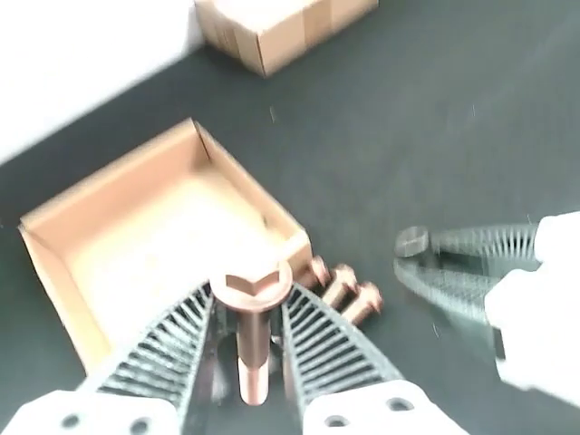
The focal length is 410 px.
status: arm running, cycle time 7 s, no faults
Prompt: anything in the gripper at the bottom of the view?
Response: Yes, it's holding a copper-coloured bolt between its fingers.

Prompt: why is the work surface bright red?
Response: It isn't red, it's dark grey or black.

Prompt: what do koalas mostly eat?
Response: Koalas mostly eat eucalyptus leaves.

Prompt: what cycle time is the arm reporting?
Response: The reported cycle time is 7 s.

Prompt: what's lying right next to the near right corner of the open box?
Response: A few copper-coloured bolts are lying next to it.

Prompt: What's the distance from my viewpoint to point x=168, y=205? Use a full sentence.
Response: The image puts point x=168, y=205 at a depth of 13.8 inches.

